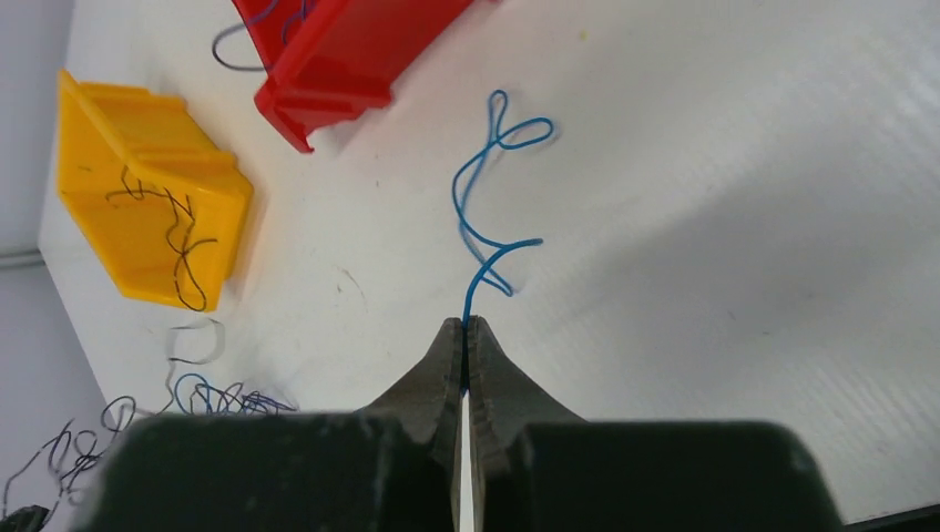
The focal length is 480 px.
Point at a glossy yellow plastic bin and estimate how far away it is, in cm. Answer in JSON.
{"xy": [147, 146], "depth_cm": 33.6}
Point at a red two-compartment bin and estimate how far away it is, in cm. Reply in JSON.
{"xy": [357, 39], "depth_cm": 21.2}
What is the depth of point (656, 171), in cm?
20.4
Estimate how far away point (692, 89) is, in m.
0.19
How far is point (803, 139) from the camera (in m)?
0.17
